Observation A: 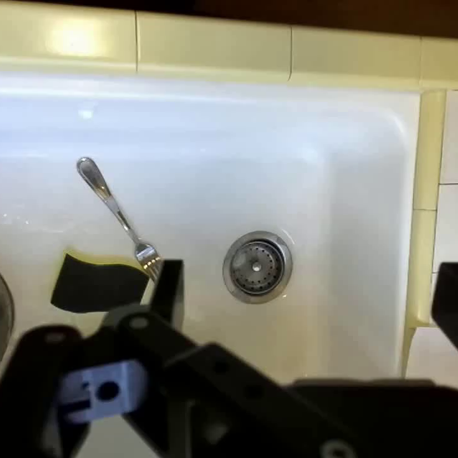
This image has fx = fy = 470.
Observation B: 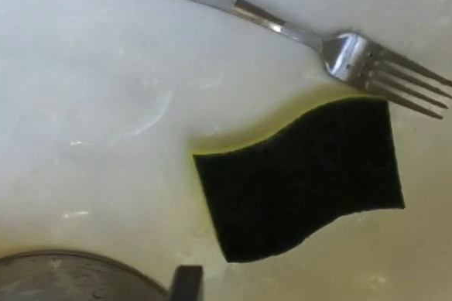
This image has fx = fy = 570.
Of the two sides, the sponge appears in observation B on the right.
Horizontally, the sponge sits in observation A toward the left.
